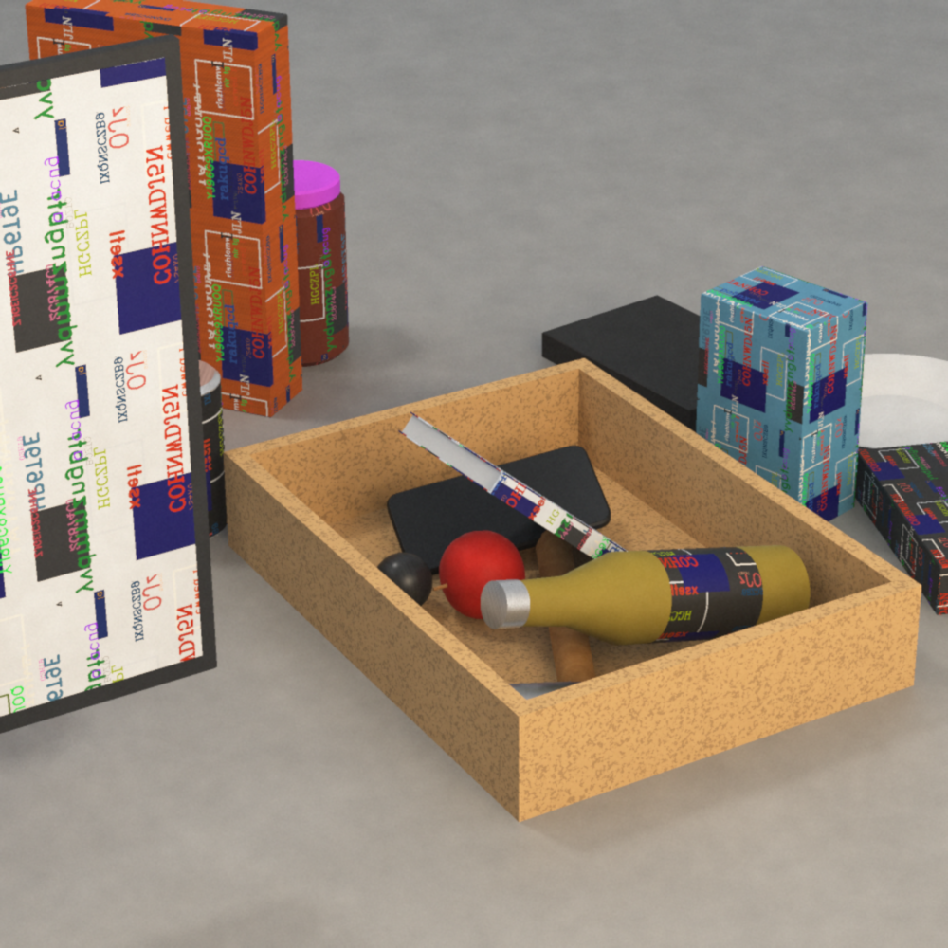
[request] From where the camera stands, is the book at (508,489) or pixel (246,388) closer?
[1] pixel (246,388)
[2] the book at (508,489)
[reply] 2
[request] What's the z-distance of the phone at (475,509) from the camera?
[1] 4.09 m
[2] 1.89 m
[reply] 2
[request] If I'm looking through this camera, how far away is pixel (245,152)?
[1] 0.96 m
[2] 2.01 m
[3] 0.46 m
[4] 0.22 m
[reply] 2
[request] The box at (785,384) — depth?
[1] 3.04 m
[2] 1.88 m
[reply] 2
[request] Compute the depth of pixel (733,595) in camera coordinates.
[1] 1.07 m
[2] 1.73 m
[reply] 2
